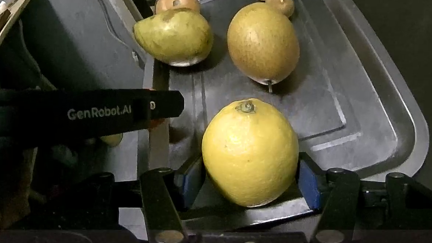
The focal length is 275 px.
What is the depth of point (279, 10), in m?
0.251
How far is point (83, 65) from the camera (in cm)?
101.8
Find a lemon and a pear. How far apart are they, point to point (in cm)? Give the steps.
Lemon: pixel (250, 151), depth ≈ 11.5 cm
Pear: pixel (263, 41), depth ≈ 19.0 cm
Gap in the image plane ≈ 6.1 cm
Depth gap = 19.0 - 11.5 = 7.5 cm
Total distance = √(gap in the image plane² + depth gap²) = √(6.1² + 7.5²) = 9.7 cm
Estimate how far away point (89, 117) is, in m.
0.086
